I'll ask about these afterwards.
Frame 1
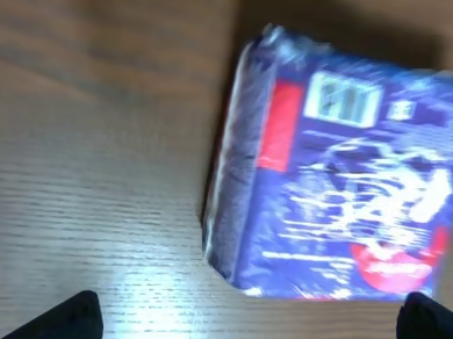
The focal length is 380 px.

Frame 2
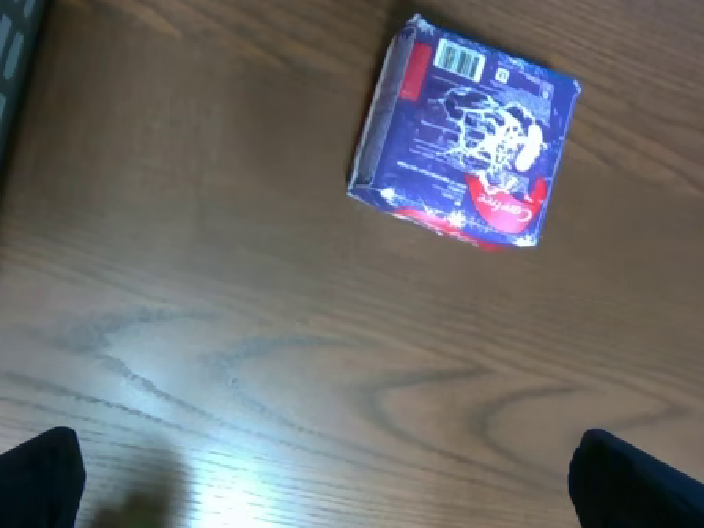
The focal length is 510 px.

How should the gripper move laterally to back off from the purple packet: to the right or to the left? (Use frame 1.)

left

